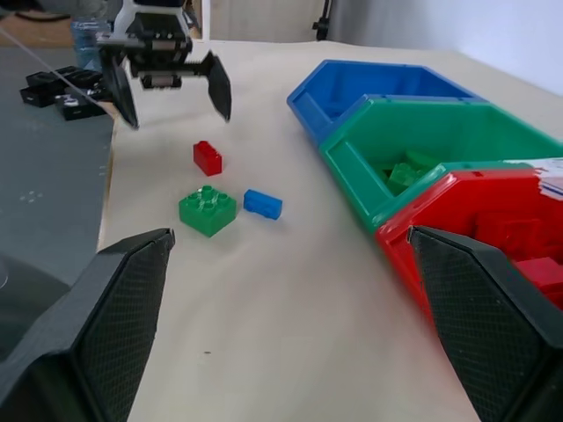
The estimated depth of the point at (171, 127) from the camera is 38 cm.
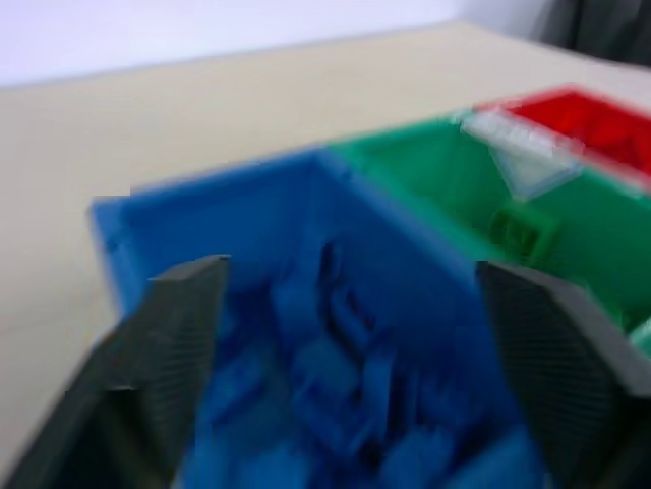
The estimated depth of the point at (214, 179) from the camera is 19 cm.
